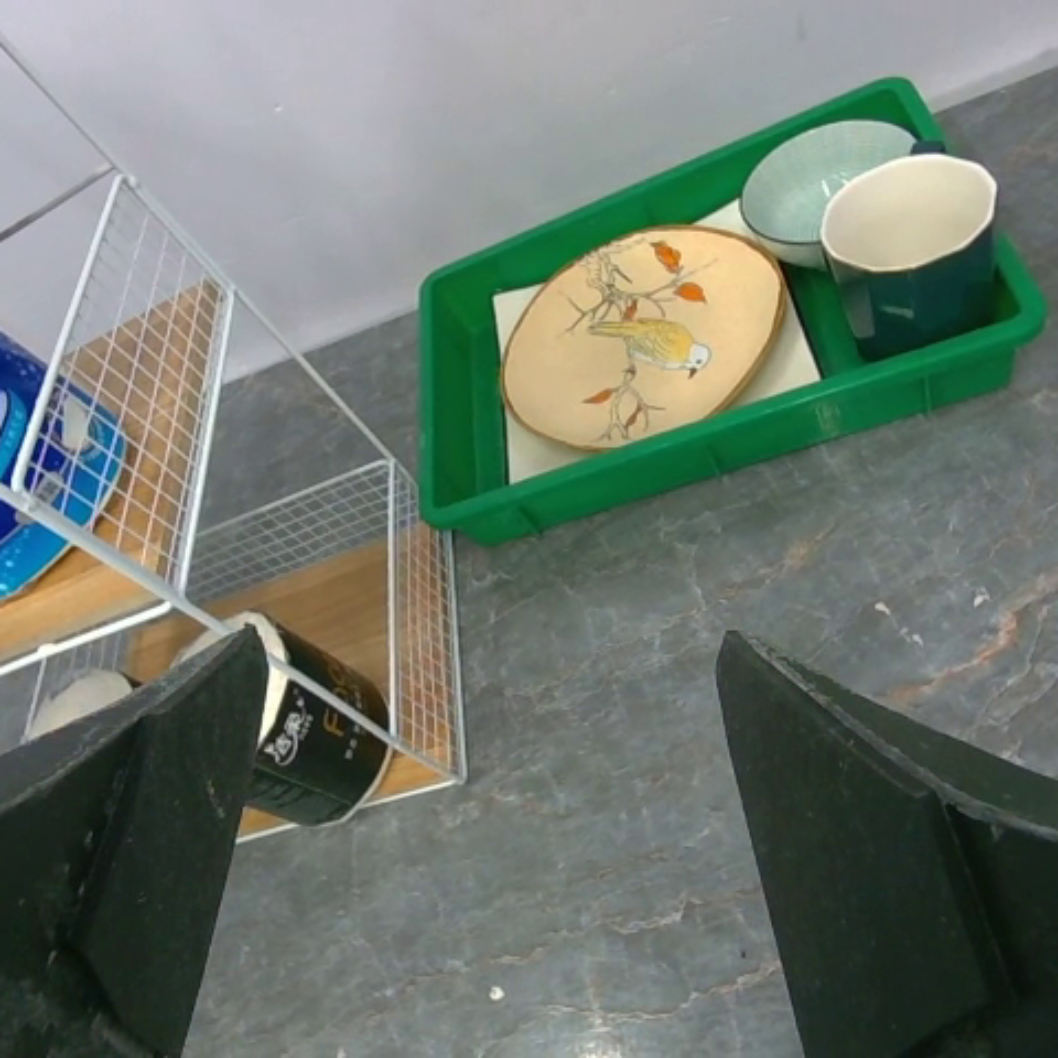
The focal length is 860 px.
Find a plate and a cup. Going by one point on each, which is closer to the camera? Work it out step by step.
Plate: at (653, 329), depth: about 60.2 cm
Cup: at (909, 230), depth: about 44.9 cm
Compare the depths: 44.9 < 60.2
Closer: cup
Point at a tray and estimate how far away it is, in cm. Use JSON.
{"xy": [953, 364], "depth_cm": 45.2}
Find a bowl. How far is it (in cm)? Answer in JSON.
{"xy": [805, 170], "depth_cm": 57.5}
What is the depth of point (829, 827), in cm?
10.0
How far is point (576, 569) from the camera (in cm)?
55.9
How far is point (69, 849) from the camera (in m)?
0.08
